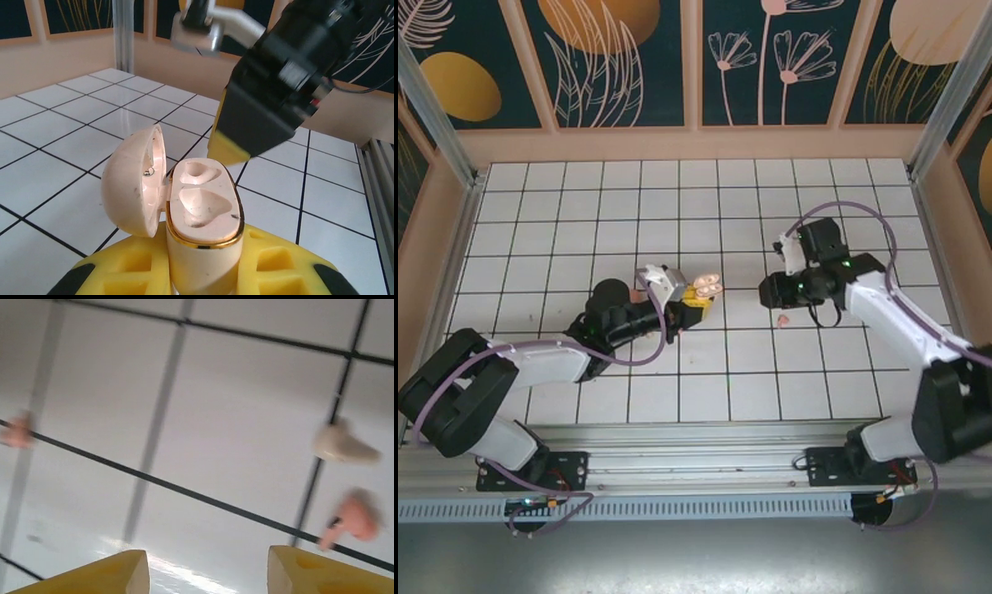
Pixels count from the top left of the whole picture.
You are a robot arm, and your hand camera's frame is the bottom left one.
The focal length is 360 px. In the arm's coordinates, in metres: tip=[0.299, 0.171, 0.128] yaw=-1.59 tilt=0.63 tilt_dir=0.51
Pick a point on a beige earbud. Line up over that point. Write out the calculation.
Beige earbud: pixel (344, 444)
Where the gripper would land: (277, 508)
Offset right in the picture ~ 0.036 m
Offset up in the picture ~ 0.035 m
Picture right, in the arm's axes = (cos(yaw), sin(yaw)) = (cos(-1.59), sin(-1.59)) = (-0.019, -1.000)
Picture up, in the arm's axes = (-sin(yaw), cos(yaw)) = (1.000, -0.019)
Move = offset right * picture right + offset up * picture up = 0.036 * (-0.019, -1.000) + 0.035 * (1.000, -0.019) = (0.034, -0.037) m
Target = tip + move = (0.299, 0.171) + (0.034, -0.037) = (0.333, 0.134) m
Length of the move = sqrt(0.034**2 + (-0.037)**2) = 0.050 m
Lined up to begin with (within 0.02 m)? 0.050 >= 0.02, so no
